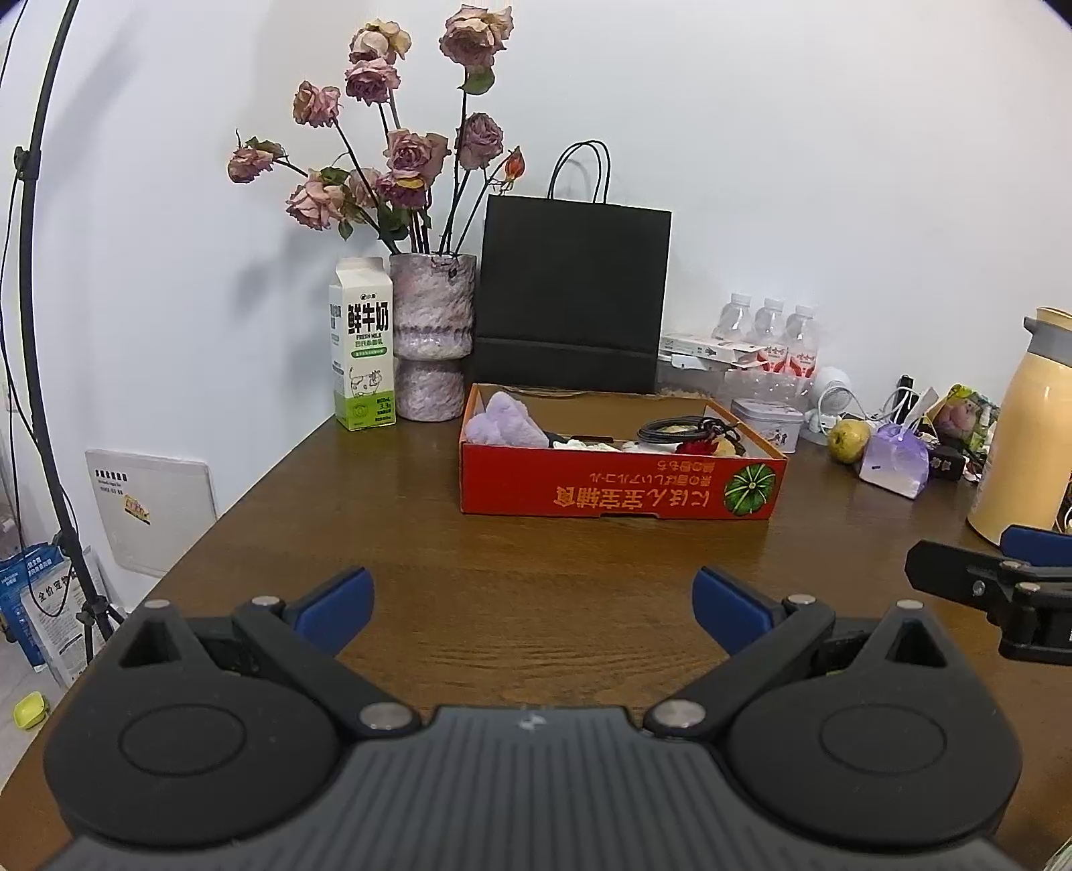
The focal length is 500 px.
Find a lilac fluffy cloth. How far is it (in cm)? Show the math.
Pixel: (503, 423)
Edge pixels: (504, 446), (507, 393)
Span in the image = √((507 - 504)² + (446 - 393)²) = 53 px
Real span ≈ 4.7 cm
Depth = focal length · real span / span in the image = 500 · 4.7 / 53 = 44.3 cm
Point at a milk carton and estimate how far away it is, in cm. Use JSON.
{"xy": [362, 346], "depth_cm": 62.4}
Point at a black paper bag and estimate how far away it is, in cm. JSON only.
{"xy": [577, 295], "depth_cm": 64.9}
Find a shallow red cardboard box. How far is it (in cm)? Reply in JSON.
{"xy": [620, 486], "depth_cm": 46.0}
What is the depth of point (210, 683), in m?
0.057
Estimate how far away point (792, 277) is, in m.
0.737
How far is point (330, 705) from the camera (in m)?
0.061
